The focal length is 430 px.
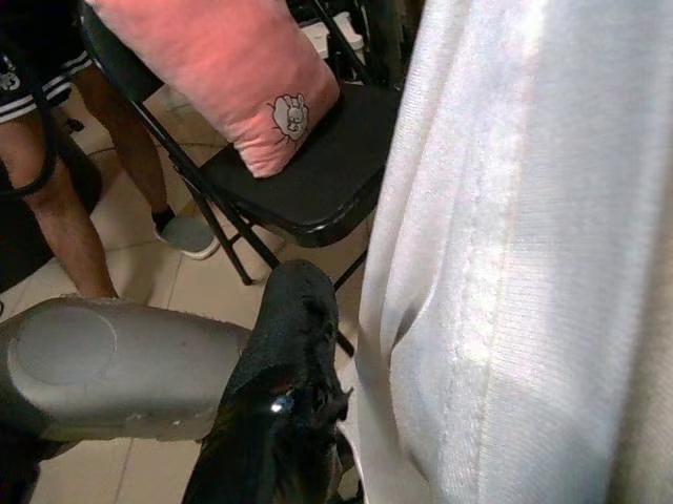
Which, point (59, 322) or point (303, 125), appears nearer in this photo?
point (59, 322)

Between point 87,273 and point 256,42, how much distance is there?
28.68 inches

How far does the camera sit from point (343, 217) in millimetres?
674

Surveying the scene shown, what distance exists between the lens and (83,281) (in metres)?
1.031

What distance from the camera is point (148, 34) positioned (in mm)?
609

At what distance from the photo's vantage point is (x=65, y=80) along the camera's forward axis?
89.7 cm

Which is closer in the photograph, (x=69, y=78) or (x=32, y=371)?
(x=32, y=371)

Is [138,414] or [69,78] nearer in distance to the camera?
[138,414]

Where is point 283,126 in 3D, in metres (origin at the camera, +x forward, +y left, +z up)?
(0.716, 0.096, 0.208)

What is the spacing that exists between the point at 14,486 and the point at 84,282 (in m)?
0.935

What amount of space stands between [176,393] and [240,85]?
52.8 cm

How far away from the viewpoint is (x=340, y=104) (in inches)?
33.20

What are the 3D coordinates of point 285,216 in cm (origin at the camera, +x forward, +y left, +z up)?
(68.4, 8.7, 5.0)

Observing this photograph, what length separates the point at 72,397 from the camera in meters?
0.234

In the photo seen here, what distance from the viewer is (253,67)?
0.660m

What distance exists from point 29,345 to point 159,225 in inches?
44.92

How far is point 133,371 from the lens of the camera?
0.254 metres

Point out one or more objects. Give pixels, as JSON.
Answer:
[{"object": "cloth", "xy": [505, 263]}]
